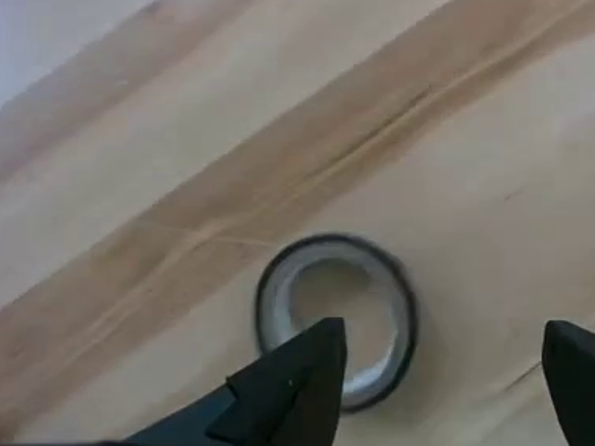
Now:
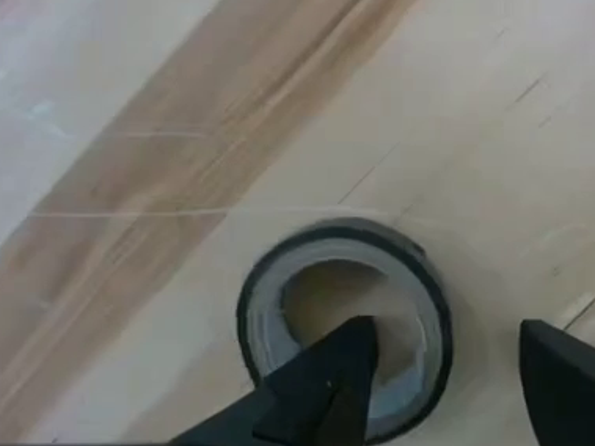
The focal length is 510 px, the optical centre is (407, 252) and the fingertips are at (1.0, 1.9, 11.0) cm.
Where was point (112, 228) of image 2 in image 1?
[187, 242]
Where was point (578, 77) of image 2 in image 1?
[547, 191]
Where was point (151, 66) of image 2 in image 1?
[240, 138]
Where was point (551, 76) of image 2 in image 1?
[528, 187]
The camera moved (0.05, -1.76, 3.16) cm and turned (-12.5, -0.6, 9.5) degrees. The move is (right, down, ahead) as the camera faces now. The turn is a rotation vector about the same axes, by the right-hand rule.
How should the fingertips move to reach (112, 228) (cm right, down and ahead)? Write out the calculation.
Match in image 1: (187, 242)
Lens distortion: small
Without the rotation = (187, 242) rotated by (12.5, 0.6, -9.5) degrees = (181, 166)
Disparity in x = 181 - 112 = 69 px
Pixels from centre = 181 - 407 = -226 px
Depth = (focal length * move right - pixels from centre * move ahead) / disparity = (510 * 0.05 - (-226) * 3.16) / 69 = (25.5 - (-714.16)) / 69 = 739.66 / 69 = 10.7 cm
Right of the camera = (x - centre x) * depth / focal length = (112 - 407) * 10.7 / 510 = -6.2 cm
Down from the camera = (y - centre y) * depth / focal length = (228 - 252) * 10.7 / 510 = -0.5 cm
From the fingertips = (right, down, depth) - fingertips = (-6.2, -0.5, 10.7) - (1.0, 1.9, 11.0) = (-7.2, -2.4, -0.3) cm
Between the fingers? no
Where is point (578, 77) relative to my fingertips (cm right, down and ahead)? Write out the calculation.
Match in image 1: (547, 191)
Lens distortion: small
Without the rotation = (547, 191) rotated by (12.5, 0.6, -9.5) degrees = (539, 49)
Disparity in x = 539 - 578 = -39 px
Pixels from centre = 539 - 407 = 132 px
Depth = (focal length * move right - pixels from centre * move ahead) / disparity = (510 * 0.05 - 132 * 3.16) / (-39) = (25.5 - 417.12) / (-39) = -391.62 / (-39) = 10.0 cm
Right of the camera = (x - centre x) * depth / focal length = (578 - 407) * 10.0 / 510 = 3.4 cm
Down from the camera = (y - centre y) * depth / focal length = (77 - 252) * 10.0 / 510 = -3.4 cm
From the fingertips = (right, down, depth) - fingertips = (3.4, -3.4, 10.0) - (1.0, 1.9, 11.0) = (2.4, -5.3, -1.0) cm
Between the fingers? no
